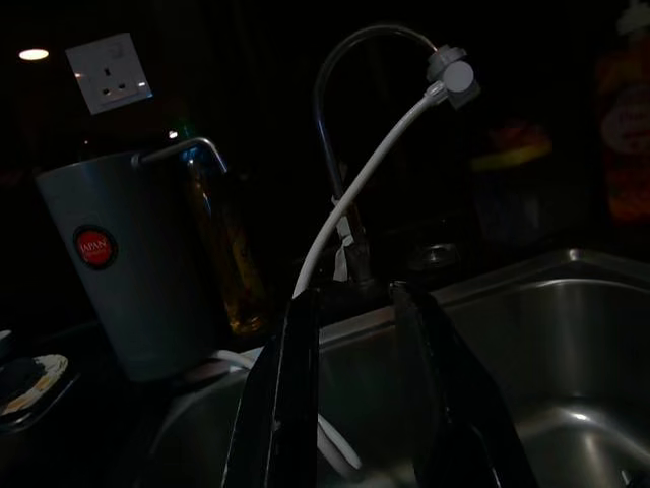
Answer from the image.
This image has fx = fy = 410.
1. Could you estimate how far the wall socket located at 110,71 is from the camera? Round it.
0.53 m
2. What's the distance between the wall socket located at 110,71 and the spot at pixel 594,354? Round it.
0.67 m
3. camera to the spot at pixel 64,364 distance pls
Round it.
0.38 m
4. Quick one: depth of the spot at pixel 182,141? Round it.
0.39 m
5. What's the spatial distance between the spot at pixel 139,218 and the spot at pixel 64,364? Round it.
0.15 m
